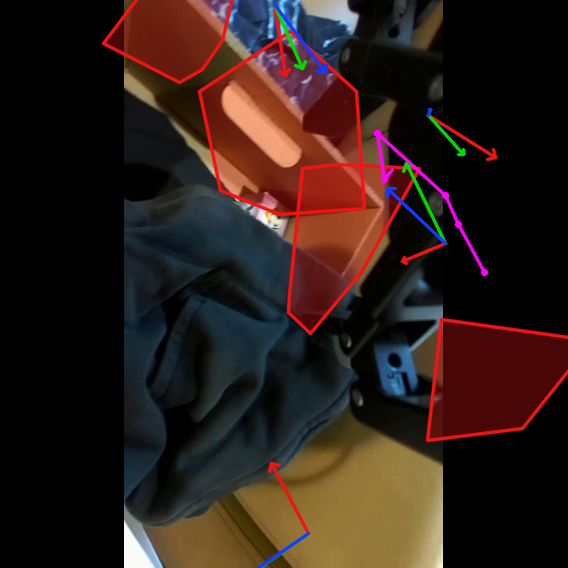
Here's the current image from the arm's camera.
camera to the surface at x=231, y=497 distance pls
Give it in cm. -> approximately 36.1 cm
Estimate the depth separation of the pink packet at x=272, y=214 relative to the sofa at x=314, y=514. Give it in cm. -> approximately 23.1 cm
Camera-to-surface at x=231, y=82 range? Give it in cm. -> approximately 33.5 cm
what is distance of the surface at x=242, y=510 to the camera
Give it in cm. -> approximately 34.6 cm
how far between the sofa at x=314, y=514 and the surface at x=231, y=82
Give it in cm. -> approximately 42.9 cm
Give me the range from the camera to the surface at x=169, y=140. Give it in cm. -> approximately 48.6 cm
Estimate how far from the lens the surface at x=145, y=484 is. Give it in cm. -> approximately 23.3 cm
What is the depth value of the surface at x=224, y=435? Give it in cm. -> approximately 24.8 cm
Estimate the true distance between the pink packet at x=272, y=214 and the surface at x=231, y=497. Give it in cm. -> approximately 39.2 cm
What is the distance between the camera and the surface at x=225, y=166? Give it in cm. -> approximately 55.3 cm
